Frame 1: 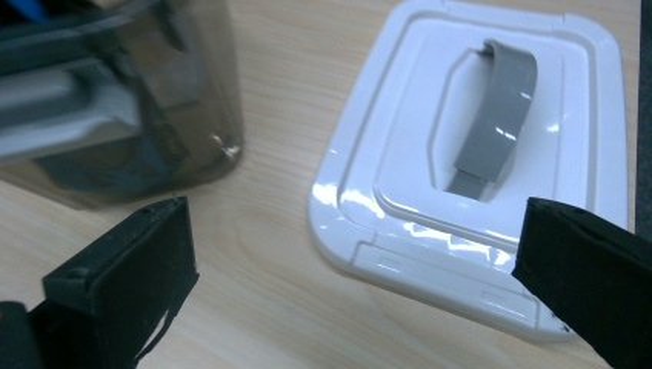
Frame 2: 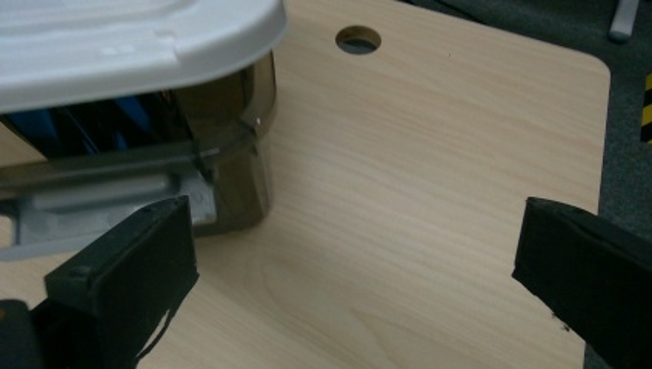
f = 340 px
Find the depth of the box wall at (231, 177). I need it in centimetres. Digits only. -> 17.8
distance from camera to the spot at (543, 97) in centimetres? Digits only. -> 31.8
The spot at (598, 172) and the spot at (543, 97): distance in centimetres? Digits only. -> 8.6
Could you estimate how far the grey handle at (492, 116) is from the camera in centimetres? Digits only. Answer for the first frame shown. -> 18.0
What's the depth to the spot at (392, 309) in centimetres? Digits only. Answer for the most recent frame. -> 22.7
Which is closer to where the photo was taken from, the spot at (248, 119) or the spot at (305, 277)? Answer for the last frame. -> spot at (248, 119)
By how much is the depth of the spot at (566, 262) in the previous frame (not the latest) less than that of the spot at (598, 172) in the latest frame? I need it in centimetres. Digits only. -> 20.6
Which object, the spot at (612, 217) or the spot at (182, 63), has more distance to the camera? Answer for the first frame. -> spot at (612, 217)
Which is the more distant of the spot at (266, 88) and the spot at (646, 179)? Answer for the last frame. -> spot at (646, 179)
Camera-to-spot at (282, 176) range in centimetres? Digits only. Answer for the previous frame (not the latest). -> 22.0
